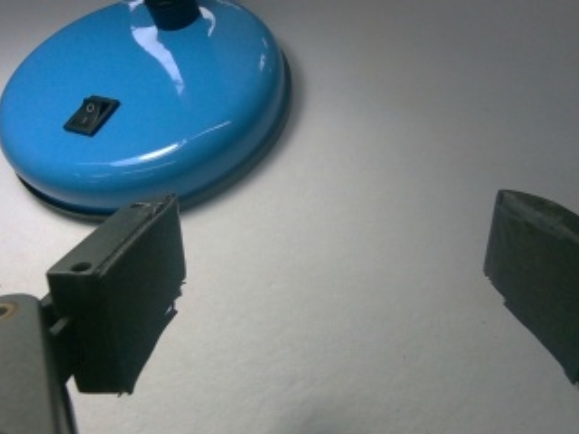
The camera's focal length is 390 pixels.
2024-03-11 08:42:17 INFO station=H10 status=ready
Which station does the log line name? Station H10
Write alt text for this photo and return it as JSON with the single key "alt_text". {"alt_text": "Shiny blue round base with a black switch on a pale surface, with dark gripper jaws at the left and right"}
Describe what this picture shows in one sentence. A glossy blue round base with a black rocker switch, probably part of a lamp, sits on a pale surface behind two dark gripper jaws.
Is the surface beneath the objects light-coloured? Yes, the surface is light-coloured.
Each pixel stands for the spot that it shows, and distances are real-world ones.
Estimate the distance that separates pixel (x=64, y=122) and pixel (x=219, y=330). Approximately 0.114 m
